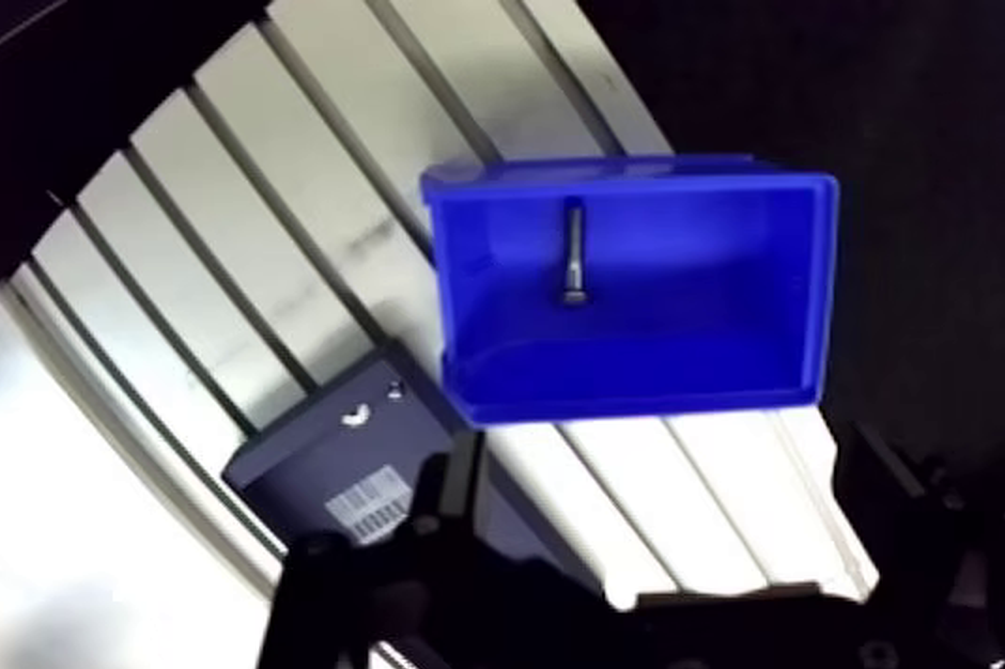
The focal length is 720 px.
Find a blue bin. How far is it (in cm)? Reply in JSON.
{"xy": [692, 337], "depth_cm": 35.2}
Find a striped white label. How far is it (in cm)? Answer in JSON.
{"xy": [369, 506], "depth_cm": 40.0}
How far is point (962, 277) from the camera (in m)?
1.333
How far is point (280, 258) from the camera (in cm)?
34.8
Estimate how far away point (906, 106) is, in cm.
119.7
